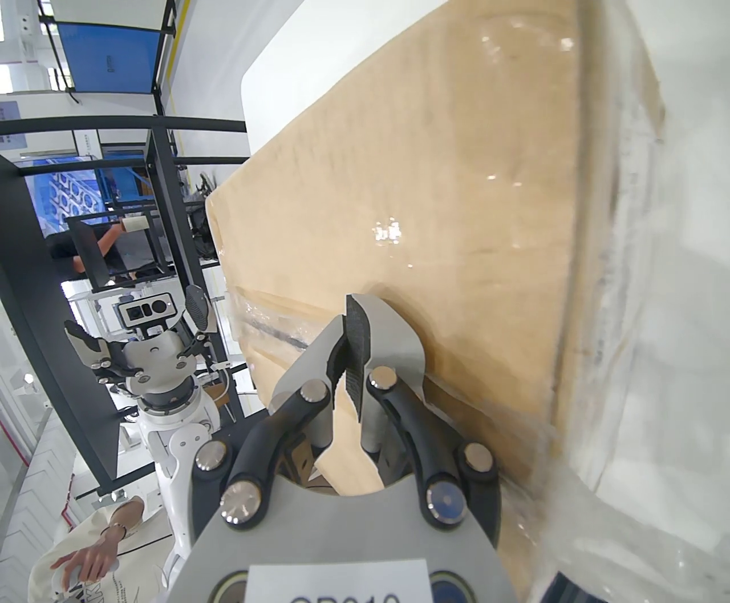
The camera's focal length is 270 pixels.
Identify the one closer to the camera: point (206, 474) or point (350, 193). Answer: point (206, 474)
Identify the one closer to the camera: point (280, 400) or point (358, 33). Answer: point (280, 400)
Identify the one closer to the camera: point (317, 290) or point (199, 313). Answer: point (317, 290)
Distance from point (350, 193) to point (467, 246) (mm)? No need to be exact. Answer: 56
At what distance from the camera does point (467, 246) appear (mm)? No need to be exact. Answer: 81
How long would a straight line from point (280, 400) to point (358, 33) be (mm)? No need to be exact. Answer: 359
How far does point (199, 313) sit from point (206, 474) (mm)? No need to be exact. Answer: 271
